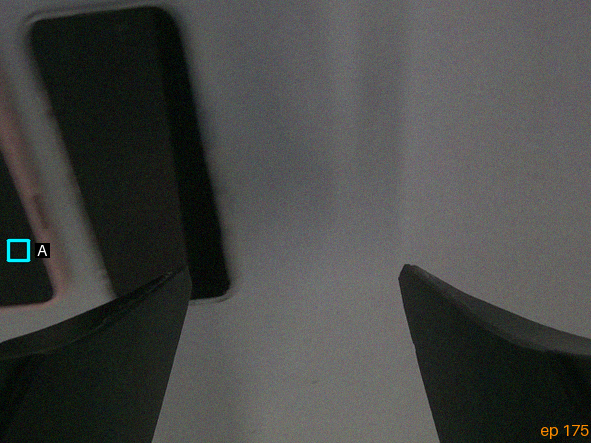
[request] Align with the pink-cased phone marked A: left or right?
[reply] left
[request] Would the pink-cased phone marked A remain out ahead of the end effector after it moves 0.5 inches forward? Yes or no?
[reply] Yes.
